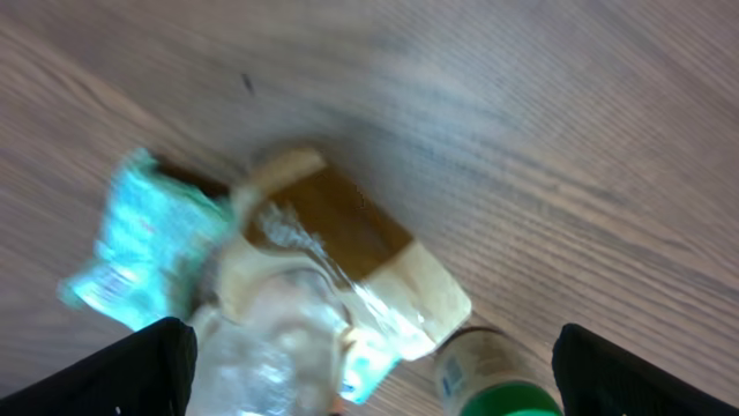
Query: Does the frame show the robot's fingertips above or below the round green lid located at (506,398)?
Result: Above
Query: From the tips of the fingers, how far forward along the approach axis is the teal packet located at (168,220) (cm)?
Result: 12.4 centimetres
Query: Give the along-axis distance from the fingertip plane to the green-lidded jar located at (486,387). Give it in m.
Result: 0.085 metres
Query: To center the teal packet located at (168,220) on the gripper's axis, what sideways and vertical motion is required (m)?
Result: Left: 0.119 metres and down: 0.031 metres
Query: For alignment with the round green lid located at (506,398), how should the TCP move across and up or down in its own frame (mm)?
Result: Right: 79 millimetres and down: 121 millimetres
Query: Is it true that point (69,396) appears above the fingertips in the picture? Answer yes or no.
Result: No
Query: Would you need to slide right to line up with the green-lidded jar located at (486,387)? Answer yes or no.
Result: Yes
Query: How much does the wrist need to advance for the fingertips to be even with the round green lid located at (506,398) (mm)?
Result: 75 millimetres
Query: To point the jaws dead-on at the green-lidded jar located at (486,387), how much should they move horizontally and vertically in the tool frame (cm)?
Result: Right: 7.1 centimetres and down: 12.4 centimetres
